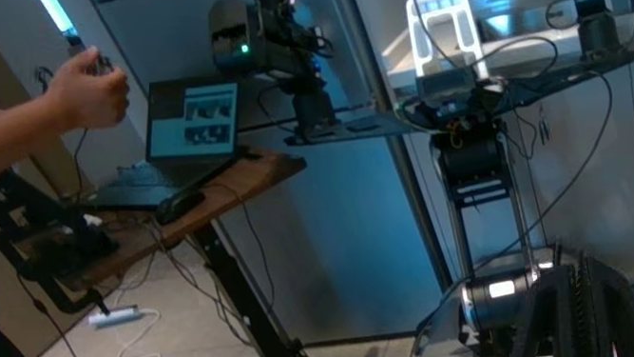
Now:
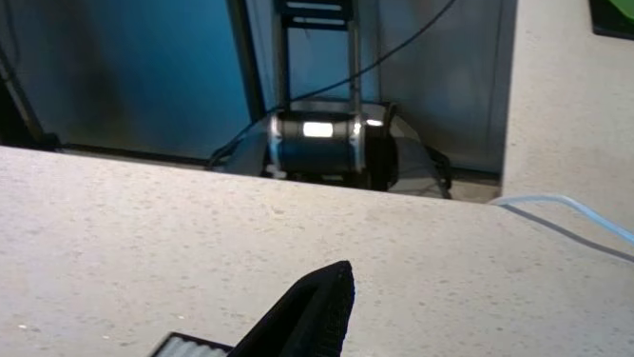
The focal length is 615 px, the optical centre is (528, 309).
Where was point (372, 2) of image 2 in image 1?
[525, 168]
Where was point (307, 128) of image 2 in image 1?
[493, 290]
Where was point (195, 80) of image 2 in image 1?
[393, 269]
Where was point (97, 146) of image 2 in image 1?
[328, 340]
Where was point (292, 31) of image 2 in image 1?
[464, 210]
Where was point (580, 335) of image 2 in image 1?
out of view
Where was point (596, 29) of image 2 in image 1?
out of view
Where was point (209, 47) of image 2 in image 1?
[400, 239]
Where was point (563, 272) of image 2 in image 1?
out of view
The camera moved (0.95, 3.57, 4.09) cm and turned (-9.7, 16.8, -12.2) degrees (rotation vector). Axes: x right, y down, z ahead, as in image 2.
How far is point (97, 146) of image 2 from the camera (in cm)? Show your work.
Match in image 1: (328, 340)
Lens distortion: too large to triangulate
Depth ≈ 165.4 cm
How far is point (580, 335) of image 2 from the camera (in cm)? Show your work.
Match in image 1: out of view, so can't triangulate
Depth ≈ 43.0 cm
